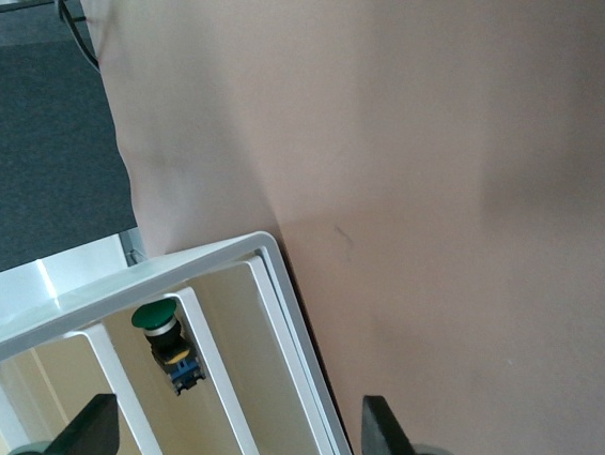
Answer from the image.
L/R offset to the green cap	79 mm left.
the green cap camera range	328 mm.
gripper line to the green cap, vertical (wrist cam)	5 mm up.
